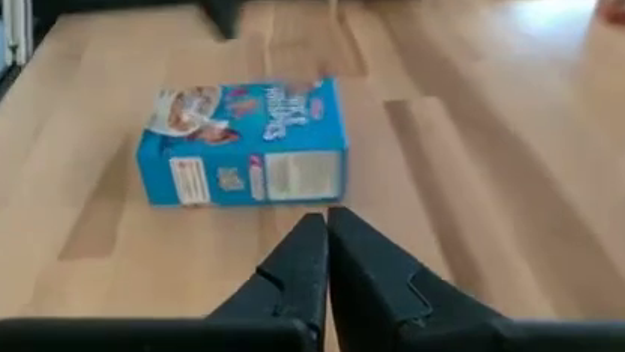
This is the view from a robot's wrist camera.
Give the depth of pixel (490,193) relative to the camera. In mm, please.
about 306 millimeters
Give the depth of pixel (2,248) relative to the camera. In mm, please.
about 275 millimeters
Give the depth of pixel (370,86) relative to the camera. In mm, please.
about 399 millimeters
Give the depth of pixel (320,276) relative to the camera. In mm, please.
about 72 millimeters
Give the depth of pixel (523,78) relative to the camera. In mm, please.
about 404 millimeters
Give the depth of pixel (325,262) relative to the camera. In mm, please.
about 78 millimeters
